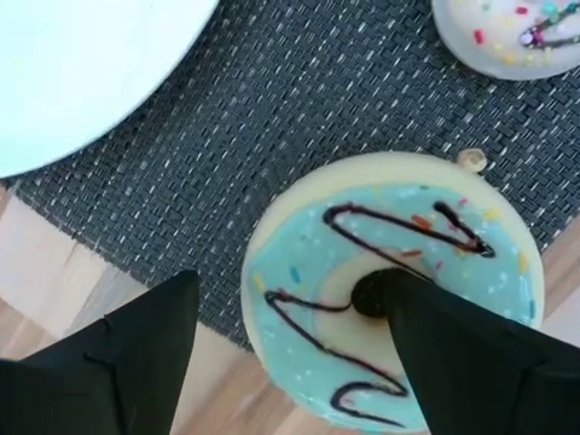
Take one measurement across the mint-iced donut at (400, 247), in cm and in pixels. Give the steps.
Physical size ≈ 7.8 cm
Edges: (264, 366), (514, 210)
Apparent size = √((514 - 264)² + (366 - 210)²) = 295 px
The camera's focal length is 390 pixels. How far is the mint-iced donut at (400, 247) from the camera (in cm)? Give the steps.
Distance from the camera = focal length × physical size / apparent size = 390 × 7.8 / 295 = 10.3 cm
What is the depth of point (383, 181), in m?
0.10
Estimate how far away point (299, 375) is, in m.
0.11
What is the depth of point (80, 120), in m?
0.11
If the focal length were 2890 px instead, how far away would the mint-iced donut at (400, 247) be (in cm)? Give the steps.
Distance from the camera = focal length × physical size / apparent size = 2890 × 7.8 / 295 = 76.4 cm
